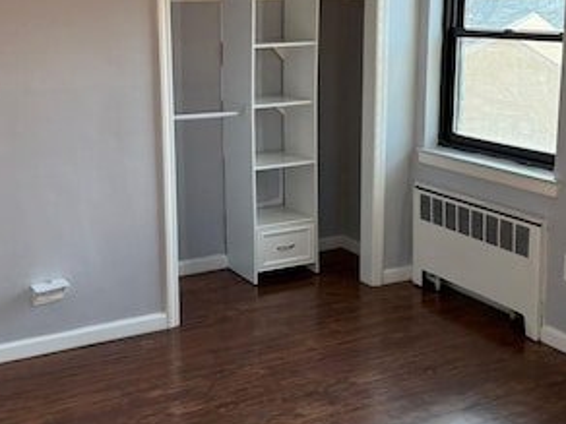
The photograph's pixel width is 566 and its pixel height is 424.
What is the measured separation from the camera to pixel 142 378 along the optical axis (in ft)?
11.9

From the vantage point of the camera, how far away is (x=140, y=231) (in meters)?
3.97

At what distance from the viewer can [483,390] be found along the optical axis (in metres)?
3.56

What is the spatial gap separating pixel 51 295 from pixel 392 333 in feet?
5.35

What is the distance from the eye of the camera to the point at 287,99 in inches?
189

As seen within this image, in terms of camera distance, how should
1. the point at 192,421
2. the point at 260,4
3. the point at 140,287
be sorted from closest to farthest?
the point at 192,421, the point at 140,287, the point at 260,4

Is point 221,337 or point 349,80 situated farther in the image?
point 349,80

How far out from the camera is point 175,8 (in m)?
4.49

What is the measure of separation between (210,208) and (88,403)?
1731 millimetres

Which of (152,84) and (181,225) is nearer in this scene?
(152,84)

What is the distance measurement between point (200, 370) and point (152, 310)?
527 millimetres

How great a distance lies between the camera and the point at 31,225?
370cm

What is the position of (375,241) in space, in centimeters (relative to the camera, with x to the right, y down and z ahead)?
(51, 16, 468)

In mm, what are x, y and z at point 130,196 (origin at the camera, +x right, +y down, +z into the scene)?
(-720, -75, 3907)

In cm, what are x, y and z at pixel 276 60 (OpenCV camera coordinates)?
(-4, -90, 490)

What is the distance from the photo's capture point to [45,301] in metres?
3.75

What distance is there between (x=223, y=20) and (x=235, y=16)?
6.4 inches

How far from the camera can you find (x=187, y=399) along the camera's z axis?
3.44 m

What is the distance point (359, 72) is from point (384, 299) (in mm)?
1414

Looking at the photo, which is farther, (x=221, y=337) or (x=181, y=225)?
(x=181, y=225)

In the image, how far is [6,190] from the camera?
11.8ft

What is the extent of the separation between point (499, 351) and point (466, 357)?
0.17 m

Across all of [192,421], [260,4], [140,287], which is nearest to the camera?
[192,421]
